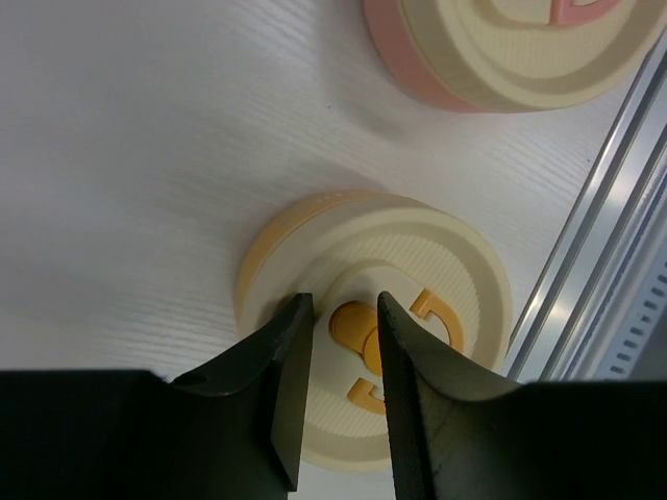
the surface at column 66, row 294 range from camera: 17.7 cm.
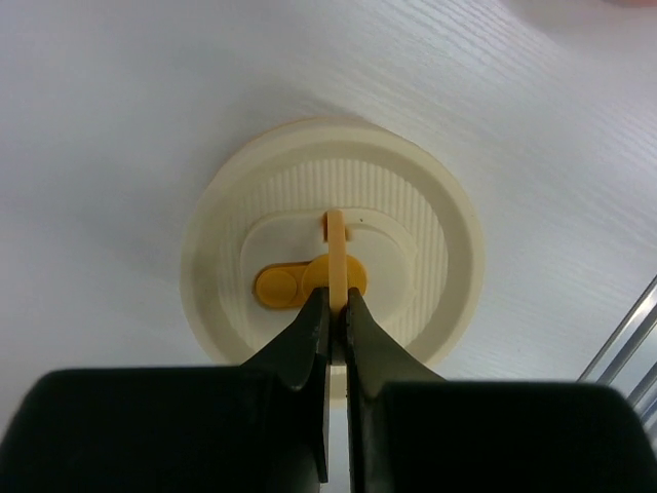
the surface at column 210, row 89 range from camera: 18.4 cm.
